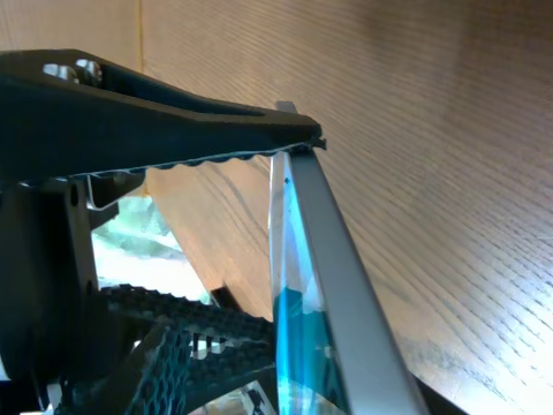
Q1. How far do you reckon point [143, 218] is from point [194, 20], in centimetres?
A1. 49.0 centimetres

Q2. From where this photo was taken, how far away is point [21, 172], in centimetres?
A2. 6.3 centimetres

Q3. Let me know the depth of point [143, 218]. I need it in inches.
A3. 31.2 inches

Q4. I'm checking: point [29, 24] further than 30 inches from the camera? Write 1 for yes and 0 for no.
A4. 0

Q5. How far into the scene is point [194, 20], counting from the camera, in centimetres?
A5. 41.0 centimetres

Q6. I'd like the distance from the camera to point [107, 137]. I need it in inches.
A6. 2.8 inches

